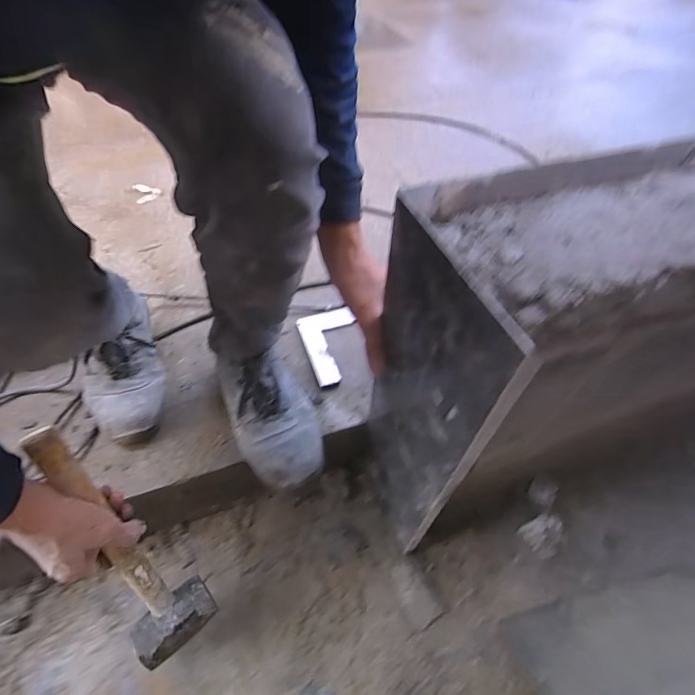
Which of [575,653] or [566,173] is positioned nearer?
[566,173]

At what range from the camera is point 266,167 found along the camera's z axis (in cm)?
24.8

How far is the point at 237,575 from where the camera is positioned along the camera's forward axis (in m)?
0.63

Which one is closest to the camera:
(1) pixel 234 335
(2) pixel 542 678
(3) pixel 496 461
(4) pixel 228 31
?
(4) pixel 228 31

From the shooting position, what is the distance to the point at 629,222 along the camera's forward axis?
0.32m

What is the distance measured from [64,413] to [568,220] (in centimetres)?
73.9

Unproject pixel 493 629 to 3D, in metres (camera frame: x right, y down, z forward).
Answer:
(0.215, 0.417, 0.582)

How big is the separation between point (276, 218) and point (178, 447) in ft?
1.49

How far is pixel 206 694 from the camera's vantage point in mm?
540

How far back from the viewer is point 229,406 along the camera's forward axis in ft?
1.90

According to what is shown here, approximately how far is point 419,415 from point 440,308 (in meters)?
0.14

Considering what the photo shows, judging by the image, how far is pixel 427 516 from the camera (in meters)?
0.47

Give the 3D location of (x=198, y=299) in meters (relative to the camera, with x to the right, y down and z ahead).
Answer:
(-0.302, -0.097, 0.798)

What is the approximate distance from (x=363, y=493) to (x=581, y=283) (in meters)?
0.55

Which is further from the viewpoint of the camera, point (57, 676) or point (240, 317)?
point (57, 676)

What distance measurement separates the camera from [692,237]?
1.013ft

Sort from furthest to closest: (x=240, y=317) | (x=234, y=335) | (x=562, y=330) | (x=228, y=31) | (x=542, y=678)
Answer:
(x=542, y=678), (x=234, y=335), (x=240, y=317), (x=562, y=330), (x=228, y=31)

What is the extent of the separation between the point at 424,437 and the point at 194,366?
47.4cm

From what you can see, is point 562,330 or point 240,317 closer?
point 562,330

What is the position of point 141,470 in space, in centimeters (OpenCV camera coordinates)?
(-30.5, 18.2, 58.4)

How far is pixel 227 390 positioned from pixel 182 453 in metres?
0.12

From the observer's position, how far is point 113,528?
0.42m

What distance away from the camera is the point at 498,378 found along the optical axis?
243 mm
